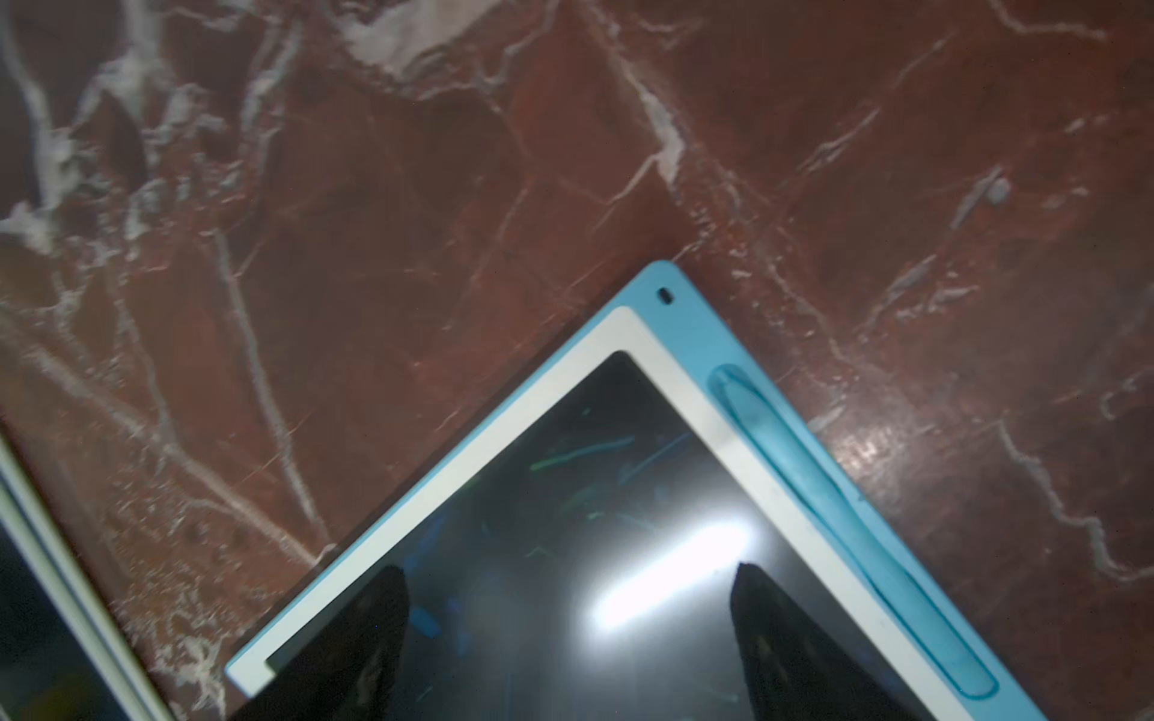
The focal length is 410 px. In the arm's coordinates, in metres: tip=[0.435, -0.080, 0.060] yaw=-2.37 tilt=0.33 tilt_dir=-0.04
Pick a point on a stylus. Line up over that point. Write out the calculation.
Stylus: at (751, 411)
Spot straight below the gripper: (598, 488)
Error right in the image ≈ 0.043 m
Error up in the image ≈ 0.030 m
Image right, in the arm's axes = (cos(yaw), sin(yaw)) = (cos(-2.37), sin(-2.37)) = (-0.717, -0.697)
Image up, in the arm's axes = (-sin(yaw), cos(yaw)) = (0.697, -0.717)
Move = error right * image right + error up * image up = 0.043 * (-0.717, -0.697) + 0.030 * (0.697, -0.717) = (-0.010, -0.051) m
Goal = tip + move = (0.435, -0.080) + (-0.010, -0.051) = (0.425, -0.131) m
Length of the move = sqrt((-0.010)^2 + (-0.051)^2) = 0.052 m
Lined up before the move (within 0.02 m)? 0.052 >= 0.02, so no
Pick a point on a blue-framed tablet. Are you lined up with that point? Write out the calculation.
Blue-framed tablet: at (647, 474)
Spot straight below the gripper: (598, 488)
Error right in the image ≈ 0.015 m
Error up in the image ≈ 0.007 m
Image right, in the arm's axes = (cos(yaw), sin(yaw)) = (cos(-2.37), sin(-2.37)) = (-0.717, -0.697)
Image up, in the arm's axes = (-sin(yaw), cos(yaw)) = (0.697, -0.717)
Move = error right * image right + error up * image up = 0.015 * (-0.717, -0.697) + 0.007 * (0.697, -0.717) = (-0.006, -0.015) m
Goal = tip + move = (0.435, -0.080) + (-0.006, -0.015) = (0.429, -0.095) m
Length of the move = sqrt((-0.006)^2 + (-0.015)^2) = 0.016 m
Lined up (within 0.02 m)? 0.016 < 0.02, so yes
